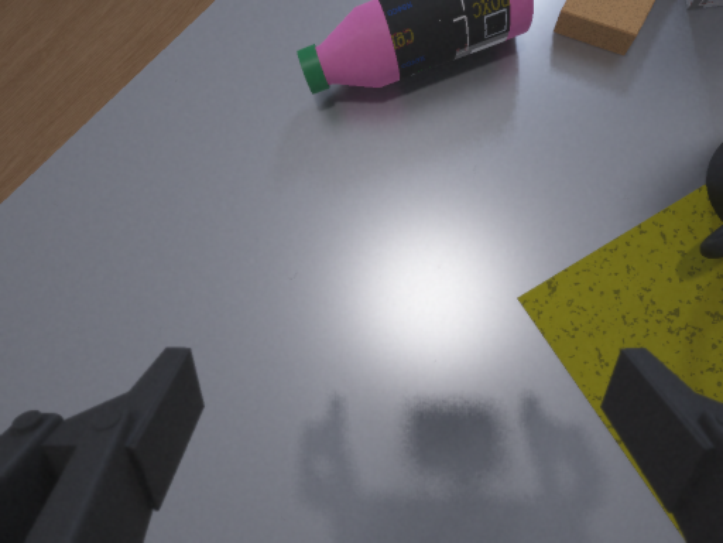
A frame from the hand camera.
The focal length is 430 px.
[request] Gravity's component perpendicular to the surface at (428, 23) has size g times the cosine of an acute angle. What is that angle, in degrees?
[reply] 36
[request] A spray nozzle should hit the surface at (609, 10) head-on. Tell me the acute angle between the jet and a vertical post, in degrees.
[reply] 0
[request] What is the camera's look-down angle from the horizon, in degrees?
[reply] 76
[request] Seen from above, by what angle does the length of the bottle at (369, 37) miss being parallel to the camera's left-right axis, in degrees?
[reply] 16
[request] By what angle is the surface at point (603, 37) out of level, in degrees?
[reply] 90
